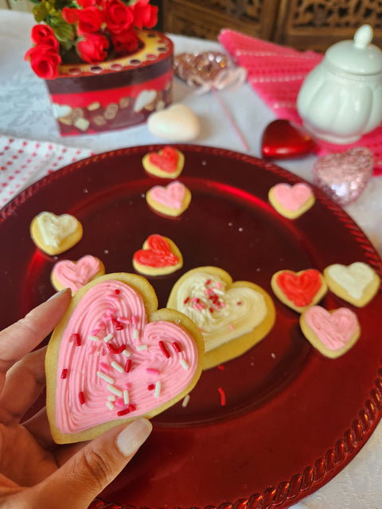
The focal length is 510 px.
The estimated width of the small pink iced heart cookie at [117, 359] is 70 mm.
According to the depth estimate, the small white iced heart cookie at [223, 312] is 249 mm from the camera.
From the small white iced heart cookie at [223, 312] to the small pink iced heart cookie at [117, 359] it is 62 mm.
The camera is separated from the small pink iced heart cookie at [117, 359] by 211 mm.
